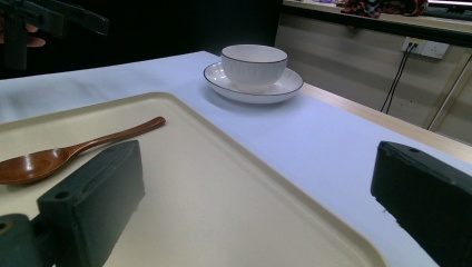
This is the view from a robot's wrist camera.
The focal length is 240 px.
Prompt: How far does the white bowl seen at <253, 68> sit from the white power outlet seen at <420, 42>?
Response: About 118 centimeters.

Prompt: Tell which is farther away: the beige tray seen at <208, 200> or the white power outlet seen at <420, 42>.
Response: The white power outlet.

